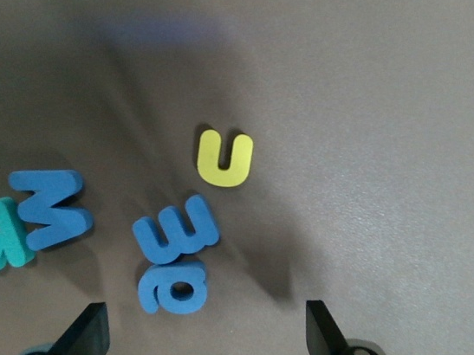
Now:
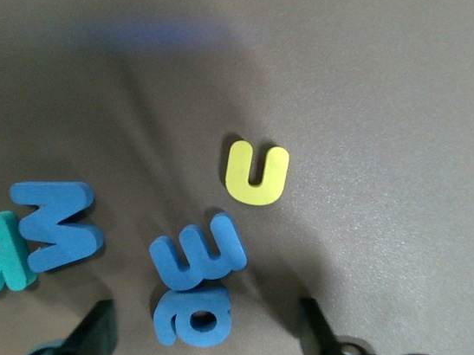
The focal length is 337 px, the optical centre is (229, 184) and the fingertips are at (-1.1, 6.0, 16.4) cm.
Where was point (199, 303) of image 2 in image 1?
[178, 275]
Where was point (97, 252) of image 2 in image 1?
[87, 231]
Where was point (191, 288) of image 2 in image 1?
[171, 262]
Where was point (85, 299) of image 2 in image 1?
[79, 273]
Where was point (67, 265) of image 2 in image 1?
[60, 243]
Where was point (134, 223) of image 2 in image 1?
[120, 205]
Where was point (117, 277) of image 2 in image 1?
[106, 254]
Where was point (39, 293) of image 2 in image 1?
[38, 268]
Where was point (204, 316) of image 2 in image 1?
[183, 287]
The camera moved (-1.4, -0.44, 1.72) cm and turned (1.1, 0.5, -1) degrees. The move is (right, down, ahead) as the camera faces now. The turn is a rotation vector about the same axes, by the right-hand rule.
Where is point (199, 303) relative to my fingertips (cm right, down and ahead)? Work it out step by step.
Same point in image 1: (178, 275)
Lens distortion: small
With the camera's turn undone = (178, 275) rotated by (-1.1, -0.5, 1) degrees = (173, 281)
Disparity in x = 173 − 199 = -26 px
Pixels from centre = 173 − 229 = -56 px
Depth = (focal length × move right − pixels from centre × move ahead) ÷ disparity = (337 × (-1.4) − (-56) × 1.72) ÷ (-26) = (-471.8 − (-96.32)) ÷ (-26) = -375.48 ÷ (-26) = 14.4 cm
Right of the camera = (x − centre x) × depth ÷ focal length = (199 − 229) × 14.4 ÷ 337 = -1.3 cm
Down from the camera = (y − centre y) × depth ÷ focal length = (303 − 184) × 14.4 ÷ 337 = 5.1 cm
From the fingertips = (right, down, depth) − fingertips = (-1.3, 5.1, 14.4) − (-1.1, 6.0, 16.4) = (-0.2, -0.9, -2.0) cm
Between the fingers? maybe
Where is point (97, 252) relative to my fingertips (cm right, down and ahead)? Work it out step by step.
Same point in image 1: (87, 231)
Lens distortion: small
With the camera's turn undone = (87, 231) rotated by (-1.1, -0.5, 1) degrees = (82, 235)
Disparity in y = 235 − 252 = -17 px
Pixels from centre = 235 − 184 = 51 px
Depth = (focal length × move down − pixels from centre × move ahead) ÷ disparity = (337 × (-0.44) − 51 × 1.72) ÷ (-17) = (-148.28 − 87.72) ÷ (-17) = -236 ÷ (-17) = 13.9 cm
Right of the camera = (x − centre x) × depth ÷ focal length = (97 − 229) × 13.9 ÷ 337 = -5.4 cm
Down from the camera = (y − centre y) × depth ÷ focal length = (252 − 184) × 13.9 ÷ 337 = 2.8 cm
From the fingertips = (right, down, depth) − fingertips = (-5.4, 2.8, 13.9) − (-1.1, 6.0, 16.4) = (-4.3, -3.2, -2.5) cm
Between the fingers? no
